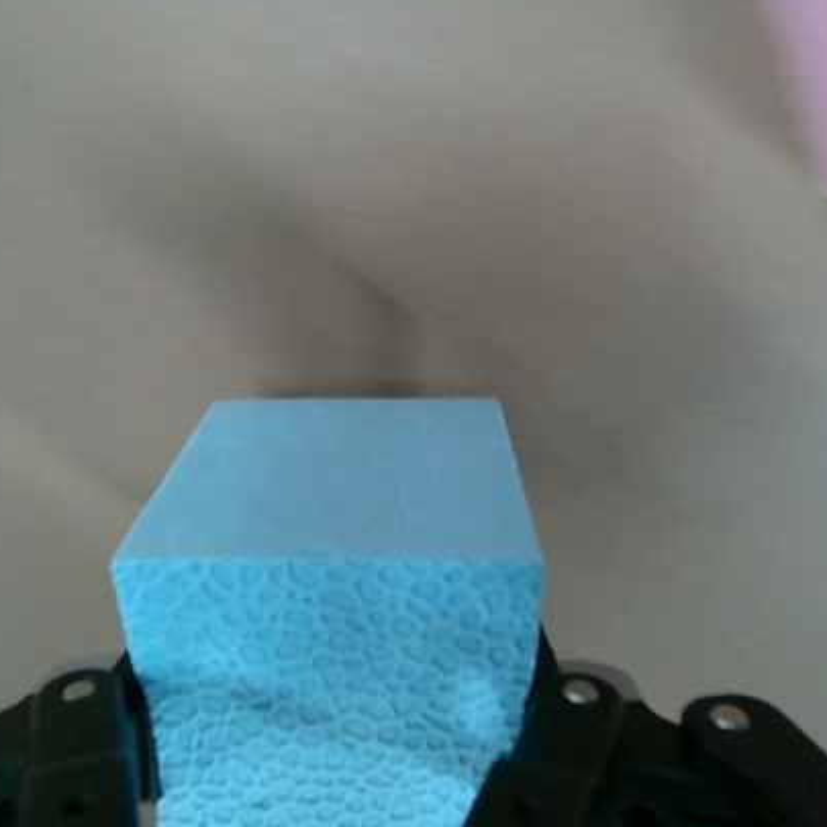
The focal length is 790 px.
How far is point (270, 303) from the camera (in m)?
0.19
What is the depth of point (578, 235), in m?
0.18
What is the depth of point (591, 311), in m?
0.19
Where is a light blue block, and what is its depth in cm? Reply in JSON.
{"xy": [327, 576], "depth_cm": 10.8}
